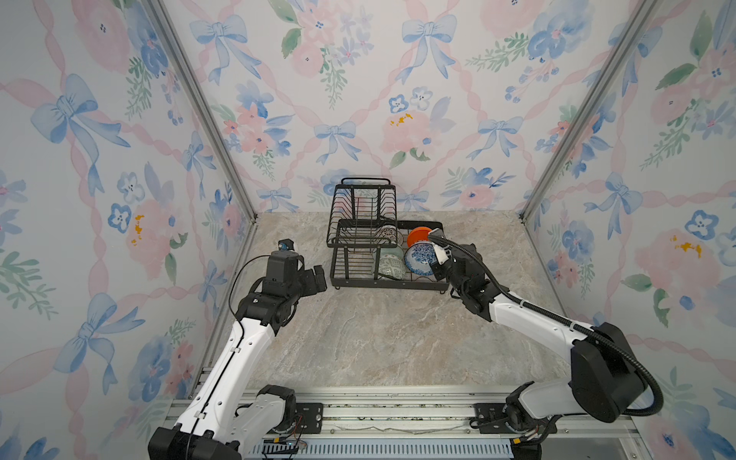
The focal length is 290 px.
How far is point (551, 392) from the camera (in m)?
0.550
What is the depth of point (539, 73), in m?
0.843
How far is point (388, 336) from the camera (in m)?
0.899
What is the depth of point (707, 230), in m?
0.581
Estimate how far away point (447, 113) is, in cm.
93.8
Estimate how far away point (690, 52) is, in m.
0.627
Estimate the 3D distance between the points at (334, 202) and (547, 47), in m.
0.748
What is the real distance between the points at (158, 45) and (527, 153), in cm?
117.2
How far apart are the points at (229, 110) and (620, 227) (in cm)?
121.9
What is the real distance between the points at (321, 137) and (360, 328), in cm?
66.2
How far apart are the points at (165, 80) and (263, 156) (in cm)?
34.4
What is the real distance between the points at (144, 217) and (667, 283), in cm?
120.7
